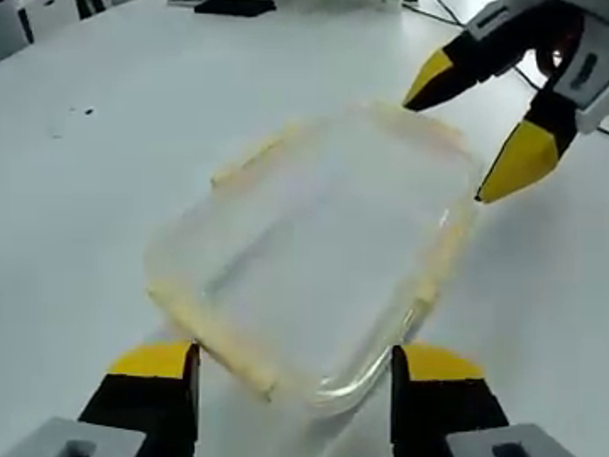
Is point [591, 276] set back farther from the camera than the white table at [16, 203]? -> no
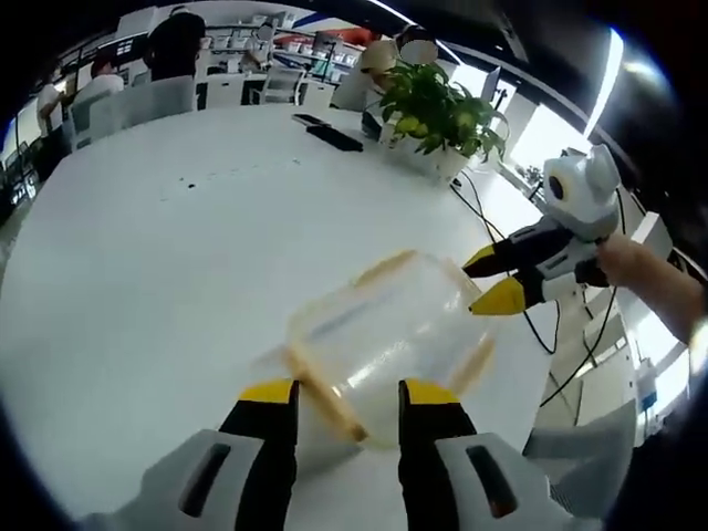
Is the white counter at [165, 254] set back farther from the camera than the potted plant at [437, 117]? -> no
